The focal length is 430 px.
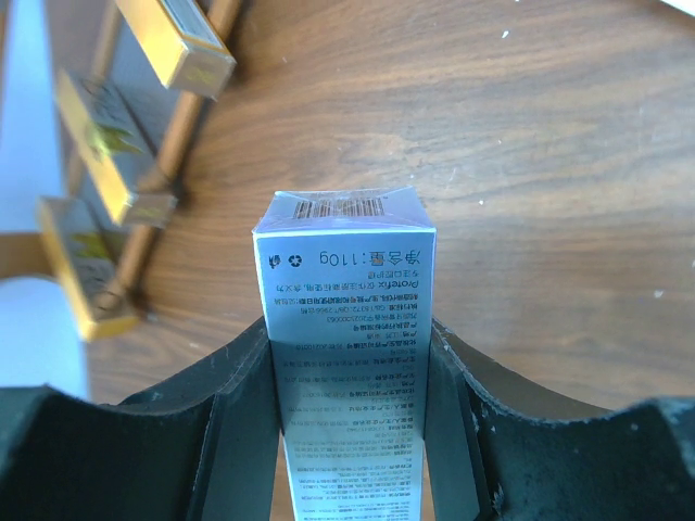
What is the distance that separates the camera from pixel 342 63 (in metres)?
0.314

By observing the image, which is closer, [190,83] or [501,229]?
[501,229]

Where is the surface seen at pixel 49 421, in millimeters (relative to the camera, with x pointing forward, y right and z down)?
(38, -28, 14)

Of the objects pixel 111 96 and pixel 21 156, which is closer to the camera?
pixel 111 96

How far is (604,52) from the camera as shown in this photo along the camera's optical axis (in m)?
0.219

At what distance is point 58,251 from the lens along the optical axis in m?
0.493

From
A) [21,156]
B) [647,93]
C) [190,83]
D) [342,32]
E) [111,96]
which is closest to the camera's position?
[647,93]

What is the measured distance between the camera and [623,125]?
0.218 meters

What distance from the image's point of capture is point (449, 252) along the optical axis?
0.283 m

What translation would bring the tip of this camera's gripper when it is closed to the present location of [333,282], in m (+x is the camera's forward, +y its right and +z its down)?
(-0.043, -0.004, -0.014)

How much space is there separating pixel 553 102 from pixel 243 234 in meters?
0.279

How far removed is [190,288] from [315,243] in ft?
1.315

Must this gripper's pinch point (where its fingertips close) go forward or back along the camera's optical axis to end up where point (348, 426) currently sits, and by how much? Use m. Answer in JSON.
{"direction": "back", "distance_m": 0.024}

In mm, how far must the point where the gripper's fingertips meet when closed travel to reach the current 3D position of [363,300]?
42

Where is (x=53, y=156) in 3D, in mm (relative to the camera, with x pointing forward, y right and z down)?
(628, -450, -164)

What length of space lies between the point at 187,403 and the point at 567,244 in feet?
0.748

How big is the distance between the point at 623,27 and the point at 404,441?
22.8cm

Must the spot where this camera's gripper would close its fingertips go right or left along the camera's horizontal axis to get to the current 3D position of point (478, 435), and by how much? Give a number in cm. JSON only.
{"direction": "right", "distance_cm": 2.2}

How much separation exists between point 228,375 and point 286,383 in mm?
32

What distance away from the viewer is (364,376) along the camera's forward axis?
0.119 metres

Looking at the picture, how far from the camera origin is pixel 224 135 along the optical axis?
1.317 ft

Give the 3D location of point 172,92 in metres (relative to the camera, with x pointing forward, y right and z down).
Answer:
(0.417, -0.181, -0.172)

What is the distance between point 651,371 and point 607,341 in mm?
25

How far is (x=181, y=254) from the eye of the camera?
0.466 metres

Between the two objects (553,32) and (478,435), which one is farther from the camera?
(553,32)

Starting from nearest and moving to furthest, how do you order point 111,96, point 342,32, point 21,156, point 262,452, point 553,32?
point 262,452 < point 553,32 < point 342,32 < point 111,96 < point 21,156

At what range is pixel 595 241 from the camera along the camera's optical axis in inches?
9.12
